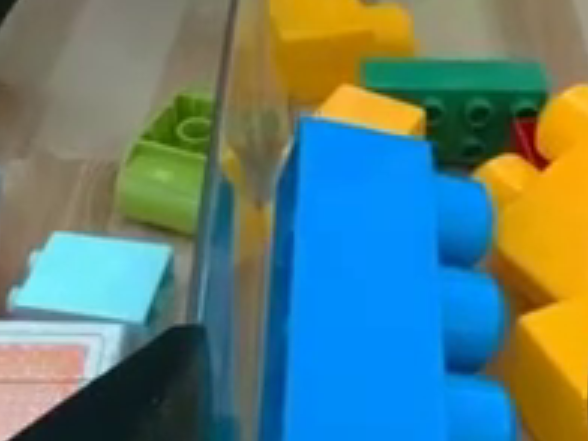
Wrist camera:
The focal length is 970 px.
Check the photo: how much farther is point (580,22) than point (340,235)? (in metres) Return JSON.

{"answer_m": 0.188}

Find the real distance, not the image one, between point (340,235) and point (484,307). (in metres) Return JSON.

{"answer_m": 0.042}

What's the z-distance of point (526,223) from the camera? (in metres) Return JSON.

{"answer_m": 0.273}

Point (34,286) and point (169,358): distance? (in metres) Return JSON.

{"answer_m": 0.202}

